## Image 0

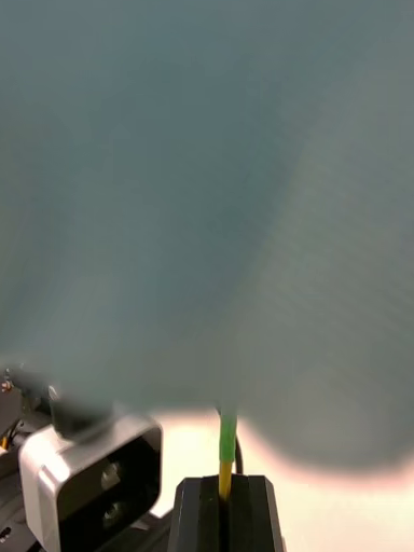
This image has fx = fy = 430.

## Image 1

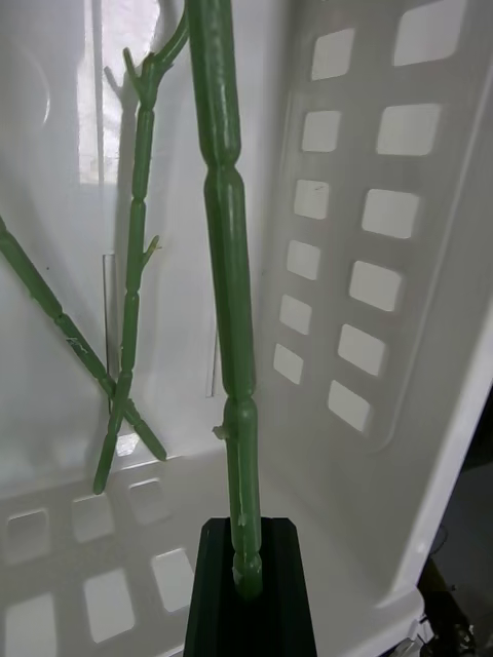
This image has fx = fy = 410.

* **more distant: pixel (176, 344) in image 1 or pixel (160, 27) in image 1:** pixel (176, 344) in image 1
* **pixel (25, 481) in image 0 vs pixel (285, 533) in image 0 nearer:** pixel (25, 481) in image 0
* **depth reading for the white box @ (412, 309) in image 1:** 12.8 cm
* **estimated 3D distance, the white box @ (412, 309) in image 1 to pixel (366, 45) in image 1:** 8.6 cm
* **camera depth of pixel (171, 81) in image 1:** 14.1 cm
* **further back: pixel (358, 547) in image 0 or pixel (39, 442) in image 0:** pixel (358, 547) in image 0
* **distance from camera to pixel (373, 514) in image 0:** 34.4 cm
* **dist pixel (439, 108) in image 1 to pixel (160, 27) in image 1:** 9.3 cm
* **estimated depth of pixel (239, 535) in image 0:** 8.6 cm
